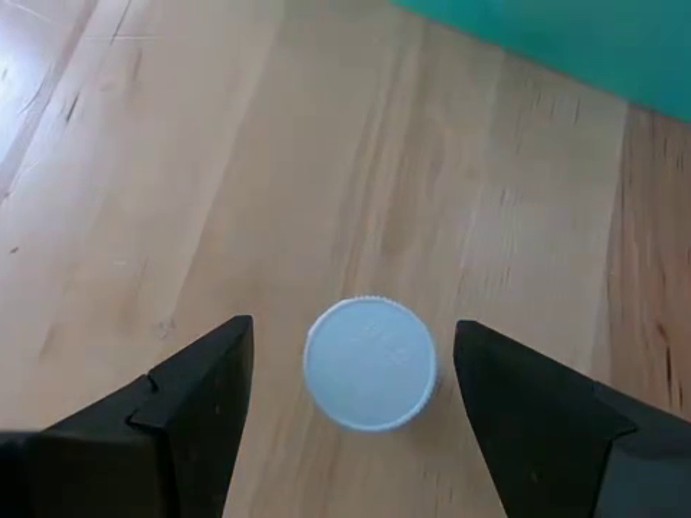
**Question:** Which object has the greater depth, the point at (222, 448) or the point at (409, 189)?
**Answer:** the point at (409, 189)

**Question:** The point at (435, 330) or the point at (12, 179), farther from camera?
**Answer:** the point at (12, 179)

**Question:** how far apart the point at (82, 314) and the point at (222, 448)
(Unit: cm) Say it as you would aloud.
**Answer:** twelve centimetres

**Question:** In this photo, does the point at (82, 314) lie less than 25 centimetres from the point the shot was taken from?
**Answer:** yes

